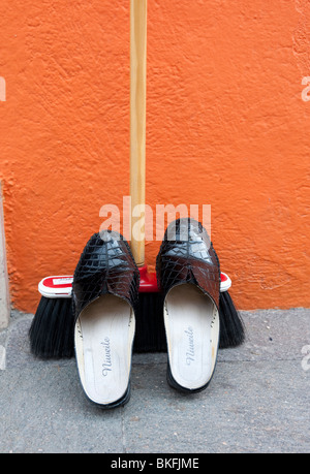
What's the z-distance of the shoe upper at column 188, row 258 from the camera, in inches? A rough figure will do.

35 in.

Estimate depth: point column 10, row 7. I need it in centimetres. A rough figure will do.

94 cm.

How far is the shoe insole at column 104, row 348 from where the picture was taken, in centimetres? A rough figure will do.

89 cm.

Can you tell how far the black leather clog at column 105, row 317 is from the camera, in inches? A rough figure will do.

36 in.

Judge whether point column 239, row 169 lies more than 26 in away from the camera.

Yes.

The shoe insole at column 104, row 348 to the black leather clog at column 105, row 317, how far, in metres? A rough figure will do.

0.04 m.

